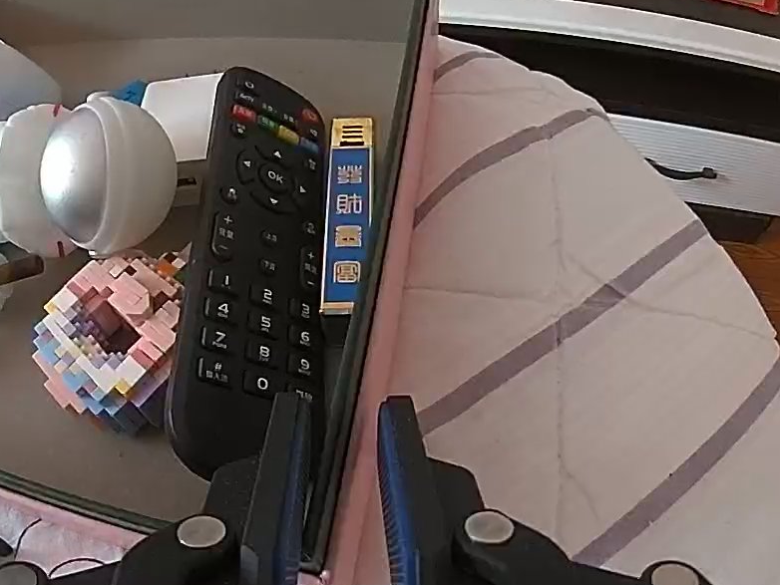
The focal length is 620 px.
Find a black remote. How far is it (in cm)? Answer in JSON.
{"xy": [247, 346], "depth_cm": 15.8}
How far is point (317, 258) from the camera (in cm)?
18.6
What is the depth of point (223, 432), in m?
0.14
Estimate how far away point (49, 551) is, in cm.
15.4
